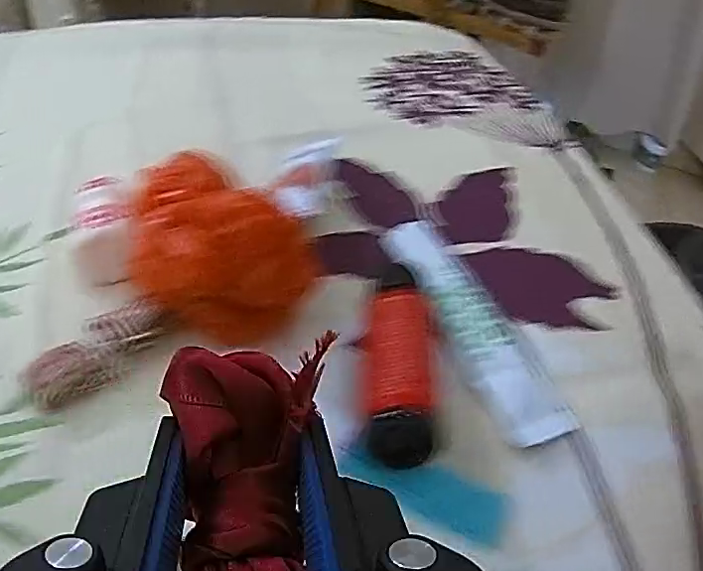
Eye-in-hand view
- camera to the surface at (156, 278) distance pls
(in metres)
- 0.169 metres
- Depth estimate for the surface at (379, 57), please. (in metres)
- 0.372 metres
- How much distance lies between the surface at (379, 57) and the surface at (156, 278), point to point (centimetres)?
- 25.9 centimetres
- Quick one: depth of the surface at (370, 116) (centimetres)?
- 31.1 centimetres
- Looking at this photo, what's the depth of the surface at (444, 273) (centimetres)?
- 21.3 centimetres
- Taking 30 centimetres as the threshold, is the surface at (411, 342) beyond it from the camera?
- nope
